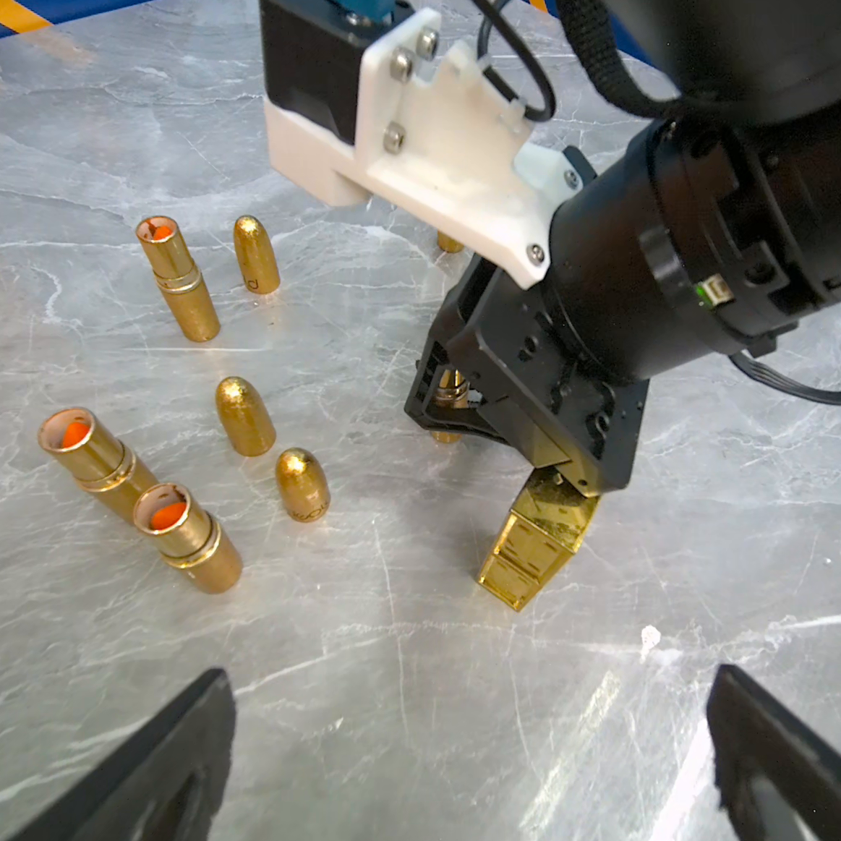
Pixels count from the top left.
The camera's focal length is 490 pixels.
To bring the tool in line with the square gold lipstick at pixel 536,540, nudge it right.
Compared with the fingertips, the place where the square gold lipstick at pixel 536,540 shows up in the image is higher.
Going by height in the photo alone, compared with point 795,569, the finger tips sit lower.
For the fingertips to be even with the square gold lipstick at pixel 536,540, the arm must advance 2.3 in.
